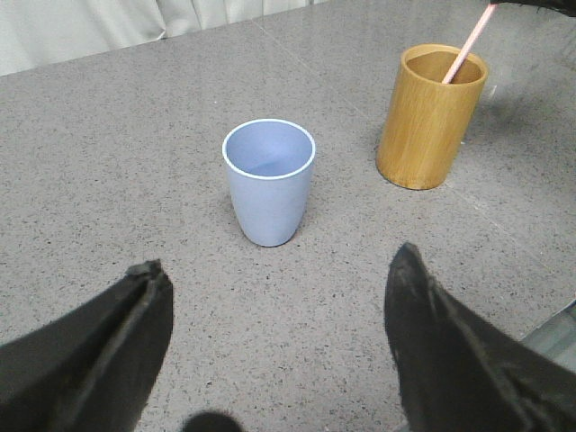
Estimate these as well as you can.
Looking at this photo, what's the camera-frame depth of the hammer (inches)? hammer not visible
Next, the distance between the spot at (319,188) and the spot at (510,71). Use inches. 15.6
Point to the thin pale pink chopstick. (467,46)
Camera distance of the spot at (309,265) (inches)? 16.3
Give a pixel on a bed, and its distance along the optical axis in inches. not in view
